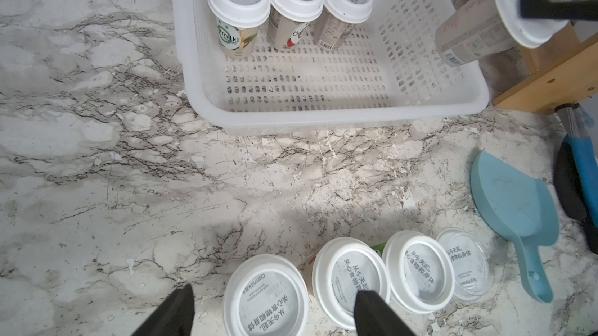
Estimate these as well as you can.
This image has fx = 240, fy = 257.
> what sideways move puts the gripper in line with the white basket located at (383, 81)? Report lengths in cm.
Right 17.9 cm
> What is the depth gap between the gripper fingertips and the white basket, along the approach direction only? Report lengths in cm.
34.1 cm
> Say whether I should move up or down, in my camera's view, to point at the white basket.
Up
